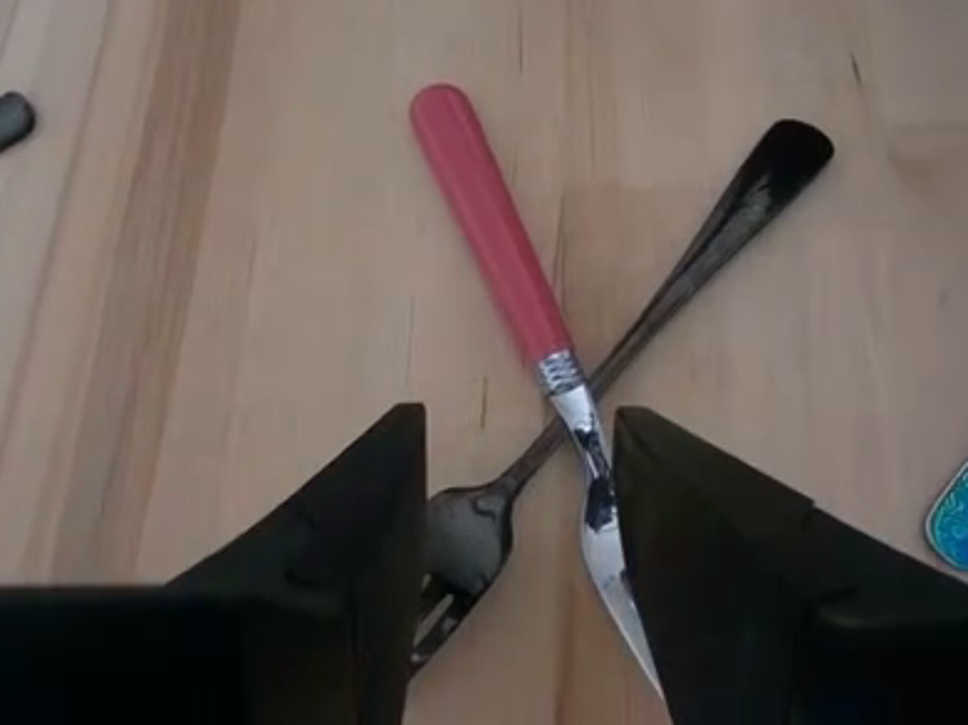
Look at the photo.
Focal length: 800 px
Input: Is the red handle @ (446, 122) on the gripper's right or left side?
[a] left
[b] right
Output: a
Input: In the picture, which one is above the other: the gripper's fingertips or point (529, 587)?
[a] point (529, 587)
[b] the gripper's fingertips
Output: b
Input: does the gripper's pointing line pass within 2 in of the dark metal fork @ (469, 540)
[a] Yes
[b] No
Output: b
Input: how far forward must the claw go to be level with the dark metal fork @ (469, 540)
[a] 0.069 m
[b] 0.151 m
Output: a
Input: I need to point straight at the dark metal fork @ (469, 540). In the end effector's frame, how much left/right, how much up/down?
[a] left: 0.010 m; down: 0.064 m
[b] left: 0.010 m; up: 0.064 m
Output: a
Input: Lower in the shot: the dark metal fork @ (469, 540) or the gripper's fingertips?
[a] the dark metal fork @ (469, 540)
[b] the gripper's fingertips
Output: a
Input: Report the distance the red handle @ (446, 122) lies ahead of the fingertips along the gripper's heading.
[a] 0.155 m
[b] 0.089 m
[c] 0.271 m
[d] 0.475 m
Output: a
